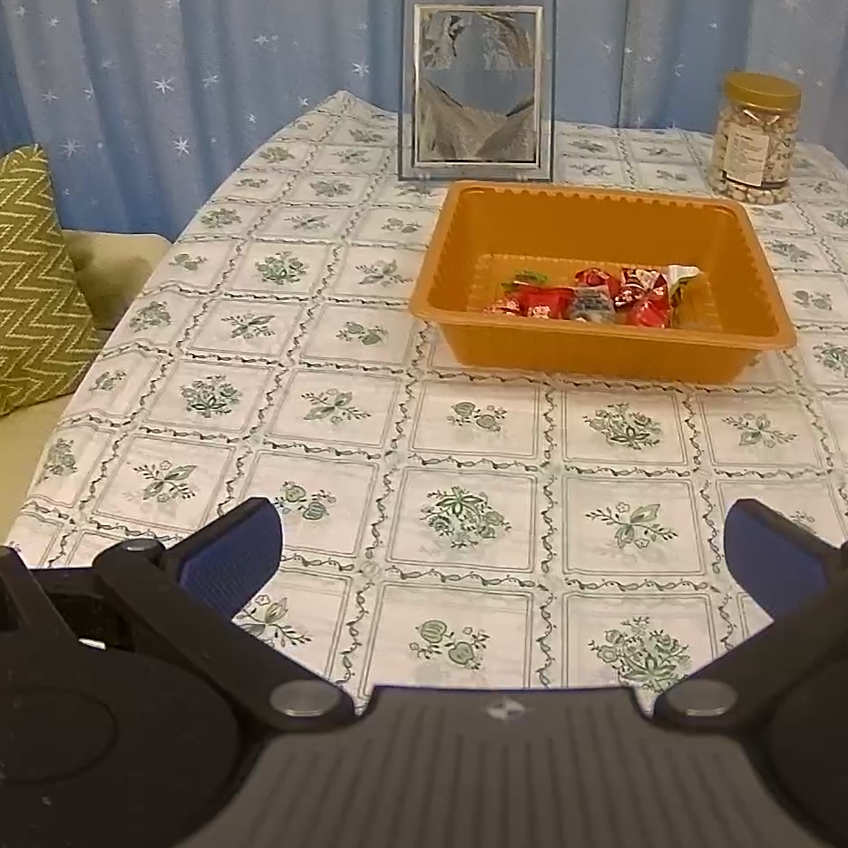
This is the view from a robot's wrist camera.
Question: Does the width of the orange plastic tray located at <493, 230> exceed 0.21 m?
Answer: Yes.

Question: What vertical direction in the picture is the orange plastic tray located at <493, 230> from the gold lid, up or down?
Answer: Down.

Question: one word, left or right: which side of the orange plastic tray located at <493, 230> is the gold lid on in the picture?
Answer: Right.

